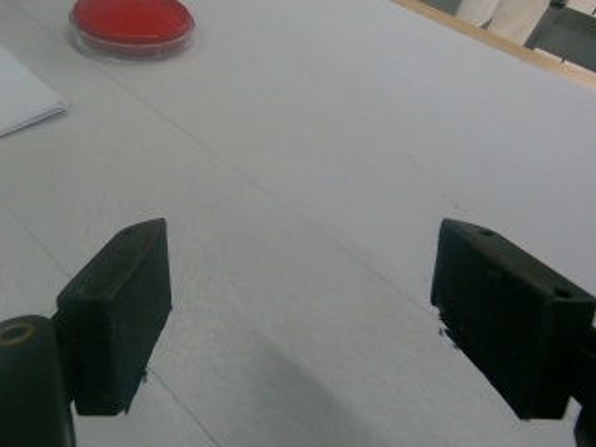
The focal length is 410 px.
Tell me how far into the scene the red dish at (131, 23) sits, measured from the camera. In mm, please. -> ~253 millimeters
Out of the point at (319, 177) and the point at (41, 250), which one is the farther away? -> the point at (319, 177)
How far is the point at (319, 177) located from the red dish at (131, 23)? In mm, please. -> ~165 millimeters
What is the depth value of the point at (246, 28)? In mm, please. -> ~305 millimeters
